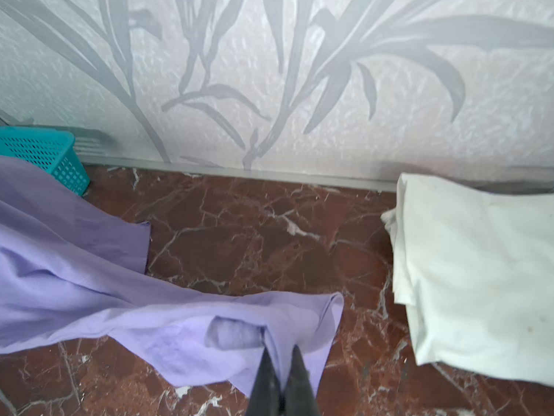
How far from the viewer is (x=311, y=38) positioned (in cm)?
34.1

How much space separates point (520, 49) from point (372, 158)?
23.4 cm

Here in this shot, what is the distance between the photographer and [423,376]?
13.37 inches

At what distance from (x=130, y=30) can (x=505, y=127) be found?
59.2cm

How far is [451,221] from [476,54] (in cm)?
20.3

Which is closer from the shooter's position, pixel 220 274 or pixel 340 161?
pixel 220 274

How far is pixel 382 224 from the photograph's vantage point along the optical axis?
1.504ft

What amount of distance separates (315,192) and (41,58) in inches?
21.25

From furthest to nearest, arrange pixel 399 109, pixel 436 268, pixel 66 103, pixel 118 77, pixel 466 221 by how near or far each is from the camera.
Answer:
pixel 66 103 → pixel 118 77 → pixel 399 109 → pixel 466 221 → pixel 436 268

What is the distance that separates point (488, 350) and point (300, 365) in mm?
306

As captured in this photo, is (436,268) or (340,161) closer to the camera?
(436,268)

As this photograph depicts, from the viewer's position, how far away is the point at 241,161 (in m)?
0.57

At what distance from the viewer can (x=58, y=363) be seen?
39.4 cm

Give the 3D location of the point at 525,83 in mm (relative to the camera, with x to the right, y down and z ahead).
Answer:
(334, -157, 335)

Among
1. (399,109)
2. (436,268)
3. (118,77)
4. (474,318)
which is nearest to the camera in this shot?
(474,318)

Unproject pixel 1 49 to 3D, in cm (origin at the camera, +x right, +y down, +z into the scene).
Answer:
(-48.1, -25.9, 44.2)

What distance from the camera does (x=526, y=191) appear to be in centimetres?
48.1

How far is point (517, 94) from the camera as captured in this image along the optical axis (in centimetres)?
34.8

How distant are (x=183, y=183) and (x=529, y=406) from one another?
652 mm

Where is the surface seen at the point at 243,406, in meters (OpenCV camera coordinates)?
(-0.047, 0.259, 0.342)

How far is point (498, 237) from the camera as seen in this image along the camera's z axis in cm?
33.9

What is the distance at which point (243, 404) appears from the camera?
1.125 ft

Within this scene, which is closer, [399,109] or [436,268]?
[436,268]
